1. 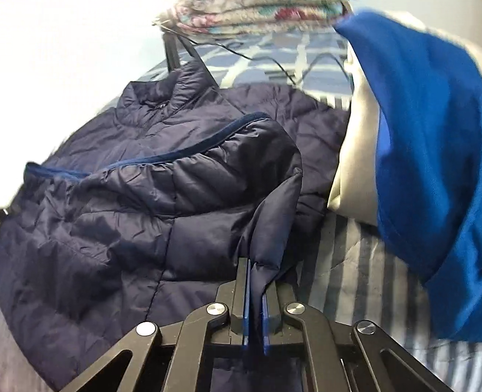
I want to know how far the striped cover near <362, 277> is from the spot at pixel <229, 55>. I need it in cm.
66.3 centimeters.
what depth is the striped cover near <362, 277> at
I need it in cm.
14.2 centimeters.
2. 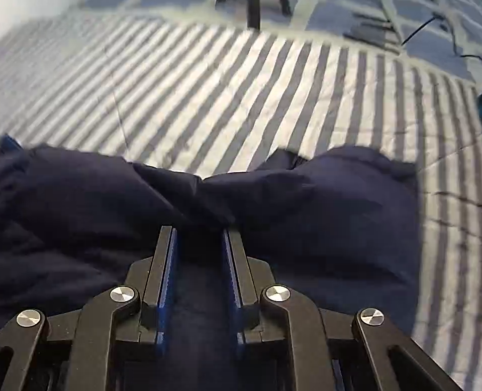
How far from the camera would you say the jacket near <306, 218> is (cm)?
12.3 centimeters.
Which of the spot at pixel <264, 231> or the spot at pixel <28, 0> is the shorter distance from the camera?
The spot at pixel <264, 231>.
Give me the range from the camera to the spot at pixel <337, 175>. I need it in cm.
14.0 centimeters.
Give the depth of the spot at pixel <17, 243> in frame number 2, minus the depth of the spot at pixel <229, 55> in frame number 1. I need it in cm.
-46.4 centimeters.
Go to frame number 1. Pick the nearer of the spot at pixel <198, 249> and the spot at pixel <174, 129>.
The spot at pixel <198, 249>.
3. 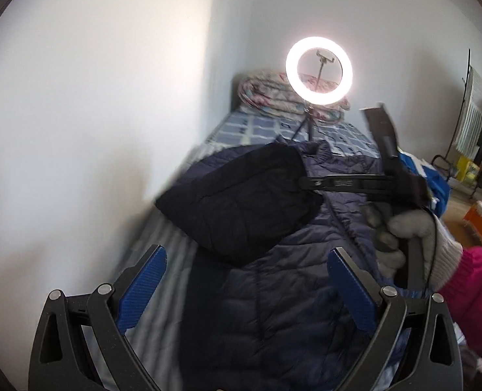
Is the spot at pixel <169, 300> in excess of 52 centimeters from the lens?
No.
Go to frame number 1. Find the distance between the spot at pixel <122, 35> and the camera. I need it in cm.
59.0 centimeters.
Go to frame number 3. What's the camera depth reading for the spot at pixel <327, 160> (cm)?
66.6 centimeters.
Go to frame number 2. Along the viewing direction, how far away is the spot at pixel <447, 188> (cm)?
21.3 centimeters.
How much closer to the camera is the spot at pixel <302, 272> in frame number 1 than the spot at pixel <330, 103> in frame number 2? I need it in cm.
11.2 centimeters.
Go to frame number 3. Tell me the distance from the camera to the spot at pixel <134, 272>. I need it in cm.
8.2 centimeters.
